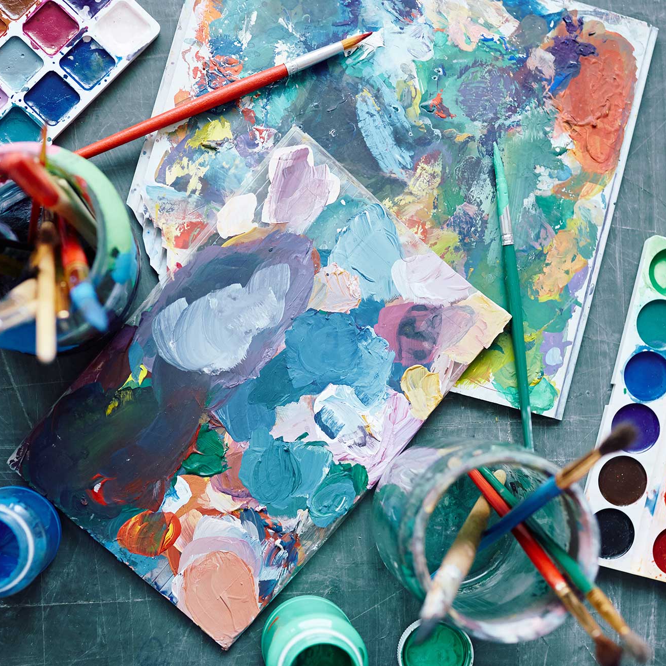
What's the overall length of the orange-handled paintbrush at (x=221, y=94)?
Options: 403 millimeters | 262 millimeters | 170 millimeters | 620 millimeters
170 millimeters
Teleop here, how wide is the paintbrush with metal ferrule at (x=512, y=295) so I can set the jaws?
7 millimeters
Could you tell me the width of the orange-handled paintbrush at (x=221, y=94)?
8 millimeters
Say the depth of the paintbrush with metal ferrule at (x=512, y=295).
Options: 466 millimeters | 1587 millimeters | 701 millimeters | 1054 millimeters
466 millimeters
Give an estimate of the distance between the orange-handled paintbrush at (x=221, y=94) and the blue paint bottle at (x=0, y=540).
Options: 260 millimeters | 406 millimeters
260 millimeters
